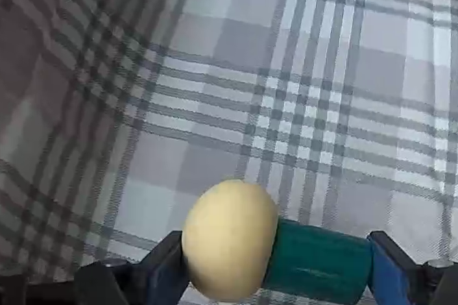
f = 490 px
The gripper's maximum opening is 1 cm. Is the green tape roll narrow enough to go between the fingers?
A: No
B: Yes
A
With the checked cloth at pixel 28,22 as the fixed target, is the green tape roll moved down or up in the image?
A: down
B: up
B
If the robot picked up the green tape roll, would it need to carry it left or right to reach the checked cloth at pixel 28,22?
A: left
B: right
A
